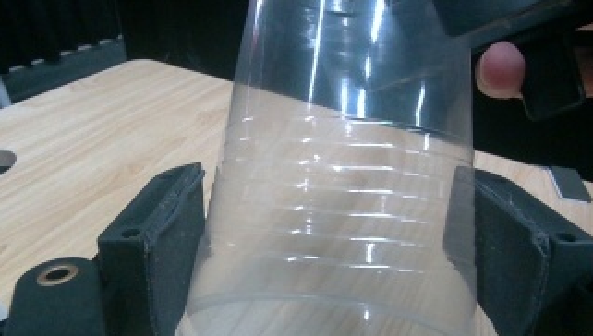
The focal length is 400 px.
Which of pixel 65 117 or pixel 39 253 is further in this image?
pixel 65 117

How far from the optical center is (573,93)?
0.475 feet

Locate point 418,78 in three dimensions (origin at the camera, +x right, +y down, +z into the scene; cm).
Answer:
(2.2, -1.6, 7.3)

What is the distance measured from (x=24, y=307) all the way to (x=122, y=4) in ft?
4.952

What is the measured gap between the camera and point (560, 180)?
337 mm

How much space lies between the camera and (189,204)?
3.43 inches

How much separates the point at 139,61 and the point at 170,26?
90.8 cm

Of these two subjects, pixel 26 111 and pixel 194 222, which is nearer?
pixel 194 222

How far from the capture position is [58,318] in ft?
0.181

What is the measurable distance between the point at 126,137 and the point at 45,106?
0.390 feet

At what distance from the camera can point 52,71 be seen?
80.99 inches

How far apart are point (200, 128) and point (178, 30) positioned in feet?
3.541

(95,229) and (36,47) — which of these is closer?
(95,229)

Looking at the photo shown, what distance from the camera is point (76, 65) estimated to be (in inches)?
83.95

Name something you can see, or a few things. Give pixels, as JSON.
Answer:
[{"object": "clear cup", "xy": [342, 209]}]

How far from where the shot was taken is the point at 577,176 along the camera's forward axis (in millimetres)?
342

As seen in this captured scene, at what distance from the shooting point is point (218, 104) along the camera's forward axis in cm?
42.4

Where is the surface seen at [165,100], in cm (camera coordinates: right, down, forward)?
(-14.0, -7.2, 42.8)
